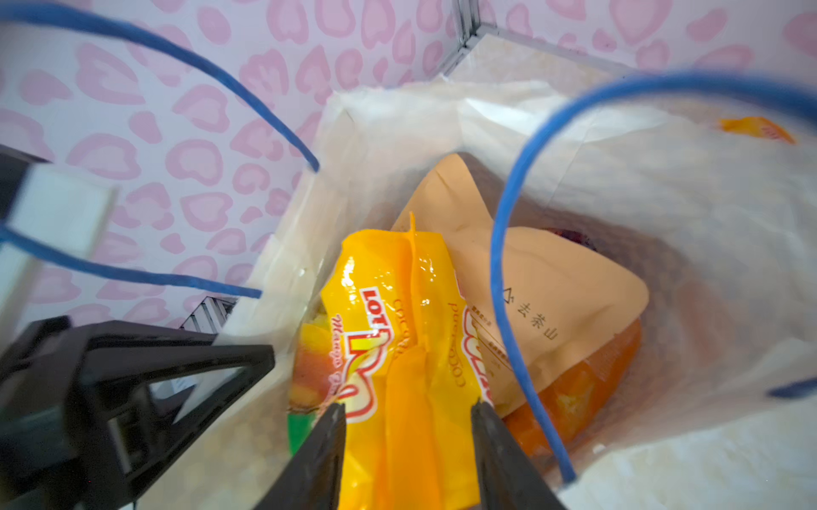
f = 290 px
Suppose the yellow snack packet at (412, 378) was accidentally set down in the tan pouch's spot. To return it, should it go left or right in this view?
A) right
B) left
B
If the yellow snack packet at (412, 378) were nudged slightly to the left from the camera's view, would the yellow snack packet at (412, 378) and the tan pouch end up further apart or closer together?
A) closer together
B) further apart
B
